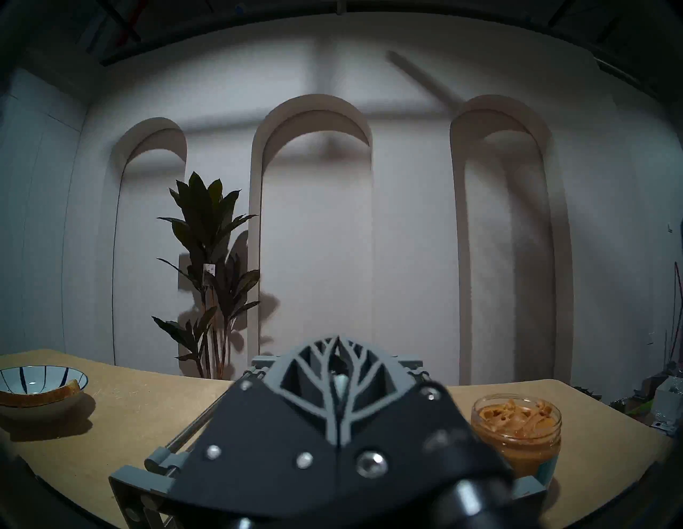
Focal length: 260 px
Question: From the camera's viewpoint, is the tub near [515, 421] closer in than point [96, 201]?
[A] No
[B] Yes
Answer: B

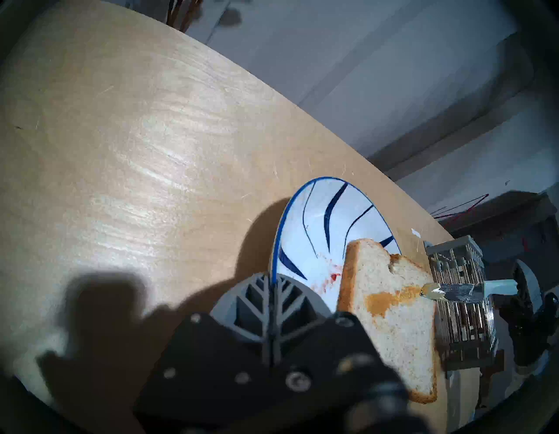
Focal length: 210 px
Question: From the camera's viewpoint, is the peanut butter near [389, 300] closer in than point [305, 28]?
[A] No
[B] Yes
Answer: B

